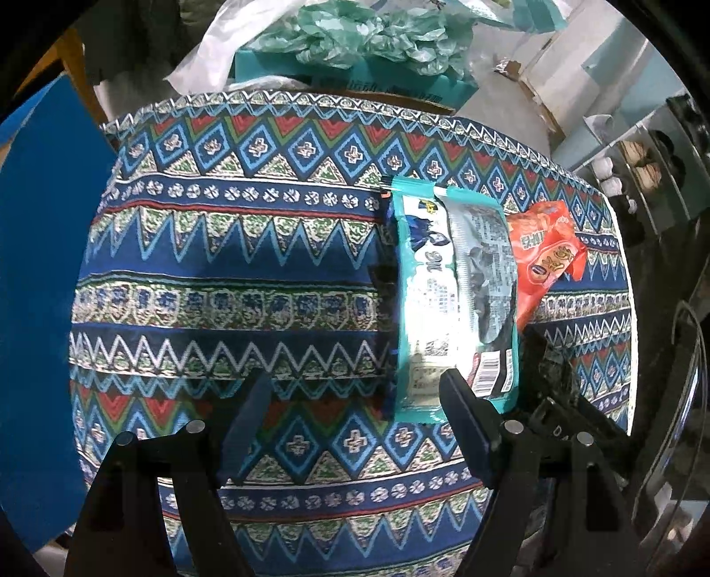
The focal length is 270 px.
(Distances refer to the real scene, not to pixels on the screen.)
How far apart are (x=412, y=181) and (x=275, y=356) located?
14.7 centimetres

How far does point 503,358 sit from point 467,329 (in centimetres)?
3.6

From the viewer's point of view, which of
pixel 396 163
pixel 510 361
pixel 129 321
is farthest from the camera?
pixel 396 163

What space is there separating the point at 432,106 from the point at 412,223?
31.1 cm

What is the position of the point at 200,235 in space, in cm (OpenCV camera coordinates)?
(-10.0, -4.2, 15.4)

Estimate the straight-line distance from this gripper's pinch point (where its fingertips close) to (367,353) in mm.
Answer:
45

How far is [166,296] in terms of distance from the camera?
139 mm

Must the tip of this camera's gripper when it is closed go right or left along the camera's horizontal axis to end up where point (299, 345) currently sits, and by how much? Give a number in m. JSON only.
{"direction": "left", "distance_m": 0.033}

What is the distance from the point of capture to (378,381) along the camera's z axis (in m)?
0.17

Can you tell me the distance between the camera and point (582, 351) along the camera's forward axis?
21.9 cm

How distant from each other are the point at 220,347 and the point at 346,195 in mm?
136

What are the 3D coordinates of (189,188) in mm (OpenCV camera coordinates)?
(-115, -77, 153)

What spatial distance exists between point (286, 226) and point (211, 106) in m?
0.13

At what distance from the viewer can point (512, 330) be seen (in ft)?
0.52

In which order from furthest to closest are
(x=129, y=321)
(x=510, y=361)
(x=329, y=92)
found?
(x=329, y=92)
(x=510, y=361)
(x=129, y=321)

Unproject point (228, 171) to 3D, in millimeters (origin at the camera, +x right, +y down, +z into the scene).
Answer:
(-90, -92, 166)

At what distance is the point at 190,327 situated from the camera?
5.57 inches

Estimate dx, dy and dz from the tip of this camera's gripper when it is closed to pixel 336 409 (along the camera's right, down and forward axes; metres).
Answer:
(-0.011, 0.035, 0.032)

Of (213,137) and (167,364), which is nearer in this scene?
(167,364)

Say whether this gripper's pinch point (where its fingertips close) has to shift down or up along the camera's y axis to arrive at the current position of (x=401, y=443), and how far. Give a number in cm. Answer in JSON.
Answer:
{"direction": "down", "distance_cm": 6.4}

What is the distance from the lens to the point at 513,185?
0.747 ft

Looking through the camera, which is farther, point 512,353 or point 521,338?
point 521,338

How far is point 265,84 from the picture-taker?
0.811ft

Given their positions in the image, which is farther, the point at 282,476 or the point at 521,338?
the point at 521,338

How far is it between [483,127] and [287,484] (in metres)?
0.35

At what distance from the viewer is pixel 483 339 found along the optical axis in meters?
0.15

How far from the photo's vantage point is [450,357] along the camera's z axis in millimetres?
146
